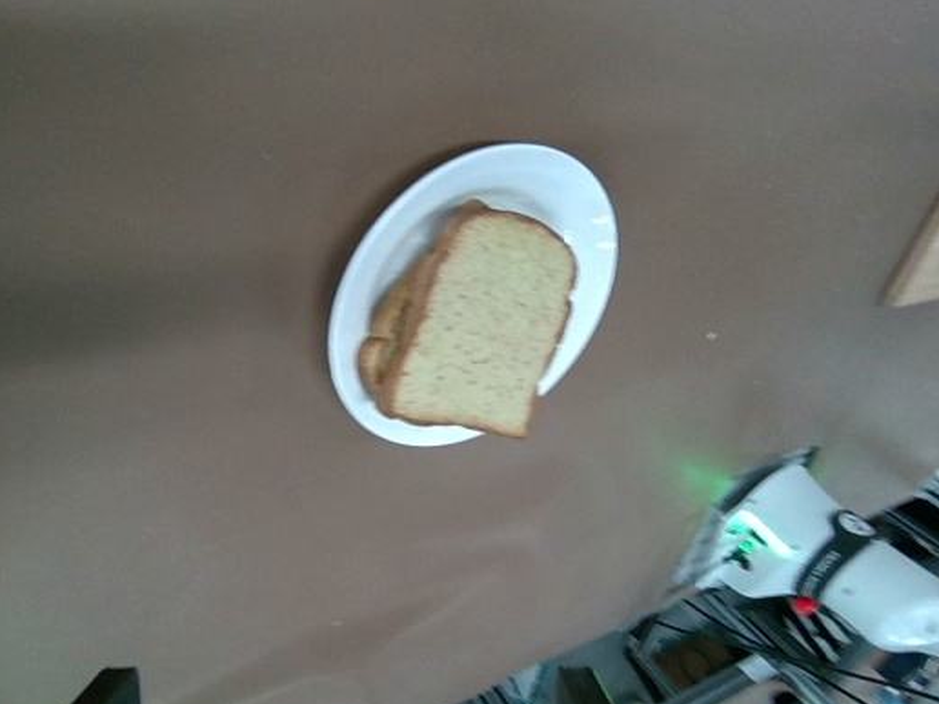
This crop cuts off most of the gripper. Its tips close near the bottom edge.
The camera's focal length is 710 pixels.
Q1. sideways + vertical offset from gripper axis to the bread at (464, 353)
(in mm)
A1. Right 54 millimetres, up 76 millimetres

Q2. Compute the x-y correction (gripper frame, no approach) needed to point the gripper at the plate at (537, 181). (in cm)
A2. Right 9.9 centimetres, up 18.5 centimetres

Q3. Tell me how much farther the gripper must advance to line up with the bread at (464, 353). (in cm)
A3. Around 29.2 centimetres

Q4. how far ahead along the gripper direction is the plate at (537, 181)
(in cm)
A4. Around 29.6 centimetres

